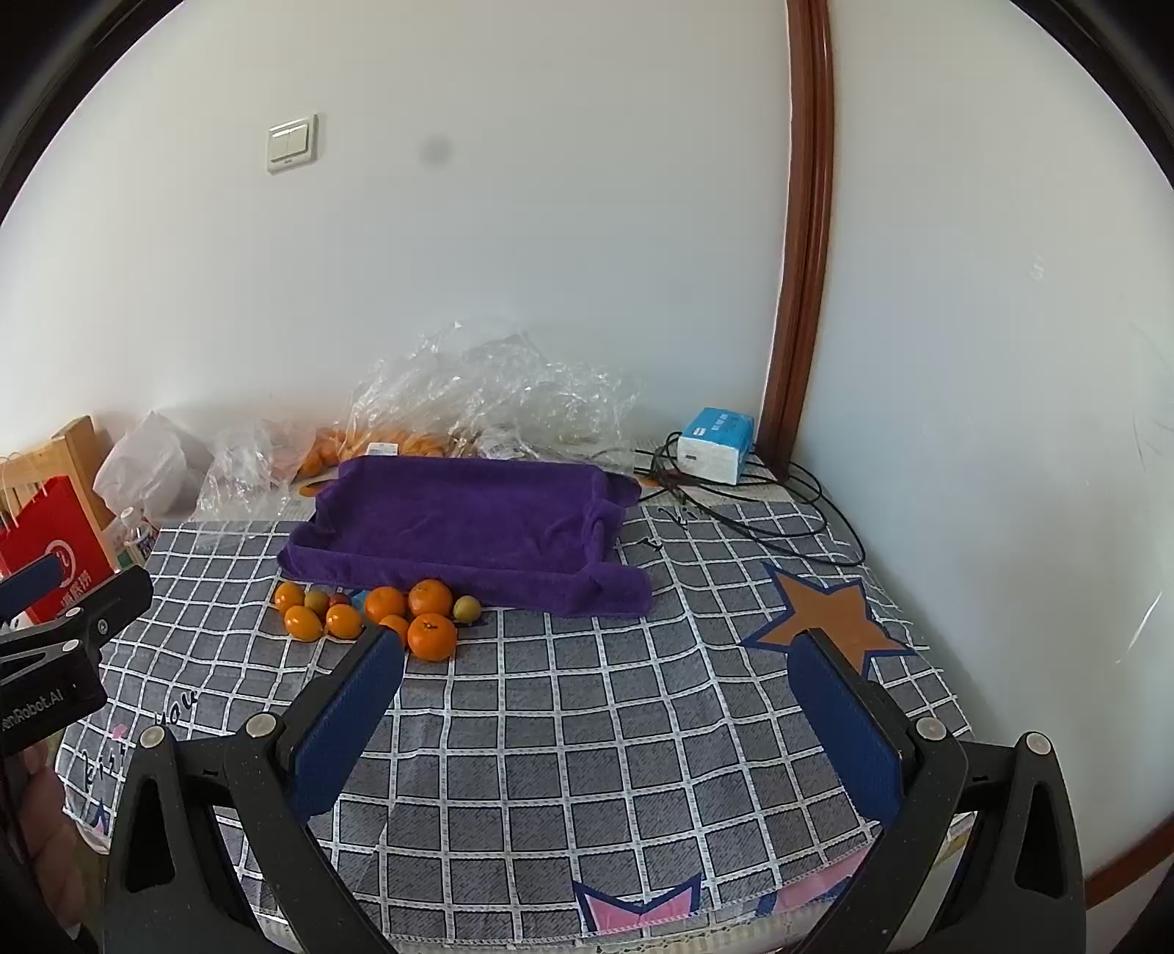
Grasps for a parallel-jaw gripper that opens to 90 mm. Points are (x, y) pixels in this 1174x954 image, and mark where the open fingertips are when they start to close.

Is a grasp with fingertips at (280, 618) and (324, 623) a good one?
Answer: Yes

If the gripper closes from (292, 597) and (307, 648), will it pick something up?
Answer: No

